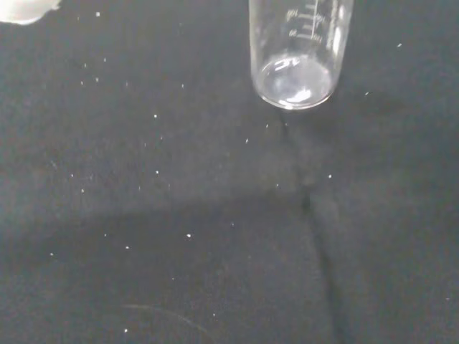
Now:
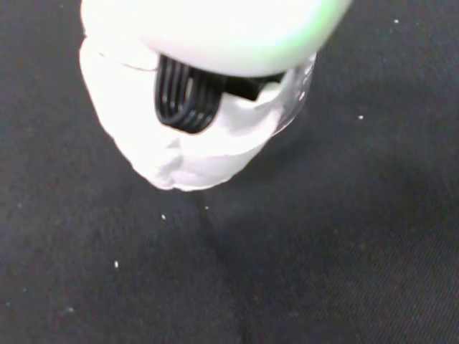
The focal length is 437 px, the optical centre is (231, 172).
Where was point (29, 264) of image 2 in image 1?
[210, 137]
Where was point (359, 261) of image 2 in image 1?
[353, 153]
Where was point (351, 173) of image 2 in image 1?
[358, 117]
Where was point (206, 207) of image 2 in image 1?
[287, 124]
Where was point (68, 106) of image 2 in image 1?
[222, 71]
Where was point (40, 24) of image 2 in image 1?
[204, 24]
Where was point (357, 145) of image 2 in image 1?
[364, 105]
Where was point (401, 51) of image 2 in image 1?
[401, 59]
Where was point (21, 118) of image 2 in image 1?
[200, 75]
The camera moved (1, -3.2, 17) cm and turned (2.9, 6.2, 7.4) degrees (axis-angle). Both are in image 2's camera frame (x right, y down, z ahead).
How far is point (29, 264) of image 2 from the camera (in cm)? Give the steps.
Same point in image 1: (210, 137)
Lens distortion: small
Corrected for the turn = (210, 137) rotated by (-2.9, -6.2, -7.4) degrees = (159, 165)
Shift in x = 159 - 29 = 130 px
Pixels from centre = 159 - 231 = -72 px
Depth = (focal length * move right - pixels from centre * move ahead) / shift = (437 * 1 - (-72) * 17) / 130 = (437 - (-1224)) / 130 = 1661 / 130 = 12.8 cm
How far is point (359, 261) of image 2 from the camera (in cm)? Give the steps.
Same point in image 1: (353, 153)
Lens distortion: small
Corrected for the turn = (353, 153) rotated by (-2.9, -6.2, -7.4) degrees = (301, 163)
Shift in y = 163 - 261 = -98 px
Pixels from centre = 163 - 172 = -9 px
Depth = (focal length * move down - pixels from centre * move ahead) / shift = (437 * (-3.2) - (-9) * 17) / (-98) = (-1398.4 - (-153)) / (-98) = -1245.4 / (-98) = 12.7 cm
